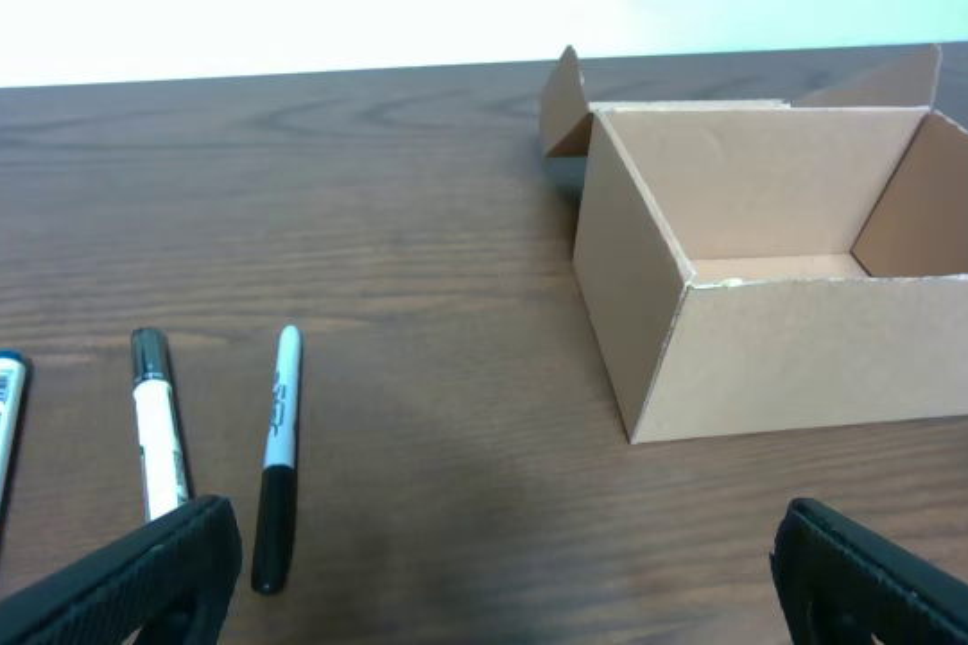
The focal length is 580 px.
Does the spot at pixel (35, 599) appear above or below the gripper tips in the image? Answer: Below.
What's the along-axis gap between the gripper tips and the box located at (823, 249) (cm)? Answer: Approx. 29.5 cm.
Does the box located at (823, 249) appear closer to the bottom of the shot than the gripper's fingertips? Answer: No.
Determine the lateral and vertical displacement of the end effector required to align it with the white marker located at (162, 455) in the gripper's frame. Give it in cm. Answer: 13.9 cm left, 8.1 cm down.
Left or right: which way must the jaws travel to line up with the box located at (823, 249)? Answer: Right.
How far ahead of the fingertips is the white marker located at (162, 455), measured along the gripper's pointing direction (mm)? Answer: Approx. 118 mm.
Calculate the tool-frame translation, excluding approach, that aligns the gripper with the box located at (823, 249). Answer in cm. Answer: 21.3 cm right, 5.2 cm down.
